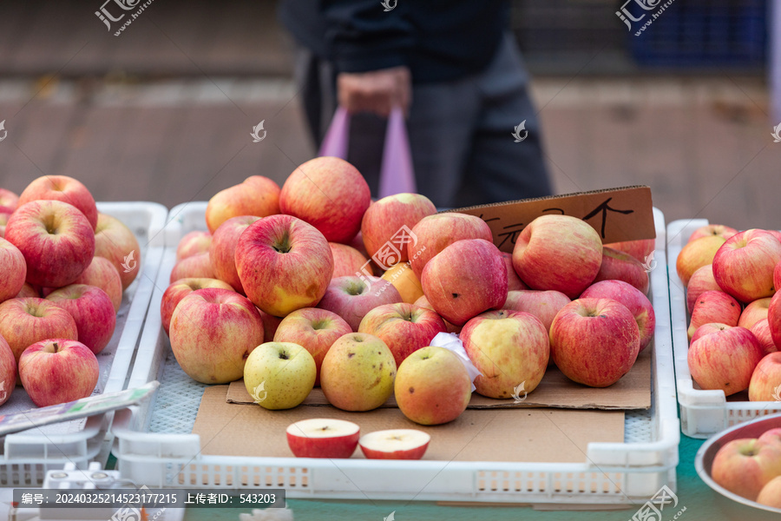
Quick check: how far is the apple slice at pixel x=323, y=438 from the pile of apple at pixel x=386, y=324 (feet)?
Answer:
0.6 feet
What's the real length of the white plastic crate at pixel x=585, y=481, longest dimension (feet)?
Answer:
1.8 feet
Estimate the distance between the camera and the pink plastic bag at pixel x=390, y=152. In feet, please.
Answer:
6.5 feet
